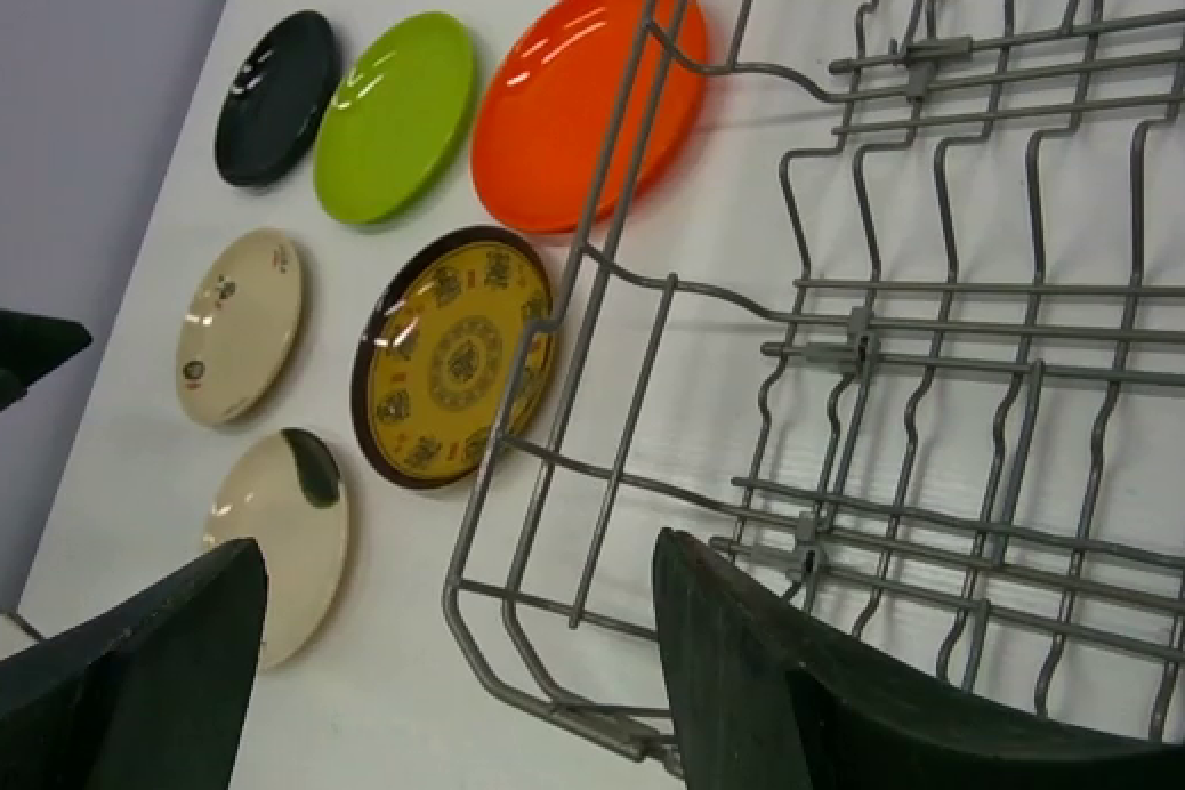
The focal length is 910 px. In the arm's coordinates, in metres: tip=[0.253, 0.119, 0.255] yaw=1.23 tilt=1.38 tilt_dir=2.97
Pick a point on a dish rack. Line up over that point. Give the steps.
Dish rack: at (980, 567)
Spot straight below the gripper: (918, 699)
Offset right in the picture ≈ 0.031 m
Offset up in the picture ≈ 0.039 m
Picture right, in the arm's axes = (cos(yaw), sin(yaw)) = (cos(1.23), sin(1.23)) = (0.334, 0.942)
Picture up, in the arm's axes = (-sin(yaw), cos(yaw)) = (-0.942, 0.334)
Move = offset right × picture right + offset up × picture up = 0.031 × (0.334, 0.942) + 0.039 × (-0.942, 0.334) = (-0.026, 0.042) m
Goal = tip + move = (0.253, 0.119) + (-0.026, 0.042) = (0.227, 0.161) m
Distance to move = √((-0.026)² + 0.042²) = 0.049 m
Already lined up (within 0.02 m)? 0.049 ≥ 0.02, so no
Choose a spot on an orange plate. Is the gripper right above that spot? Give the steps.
Orange plate: at (555, 87)
Spot straight below the gripper: (918, 699)
Offset right in the picture ≈ -0.121 m
Offset up in the picture ≈ 0.348 m
Picture right, in the arm's axes = (cos(yaw), sin(yaw)) = (cos(1.23), sin(1.23)) = (0.334, 0.942)
Picture up, in the arm's axes = (-sin(yaw), cos(yaw)) = (-0.942, 0.334)
Move = offset right × picture right + offset up × picture up = -0.121 × (0.334, 0.942) + 0.348 × (-0.942, 0.334) = (-0.368, 0.002) m
Goal = tip + move = (0.253, 0.119) + (-0.368, 0.002) = (-0.115, 0.121) m
Distance to move = √((-0.368)² + 0.002²) = 0.368 m
Lined up (within 0.02 m)? 0.368 ≥ 0.02, so no
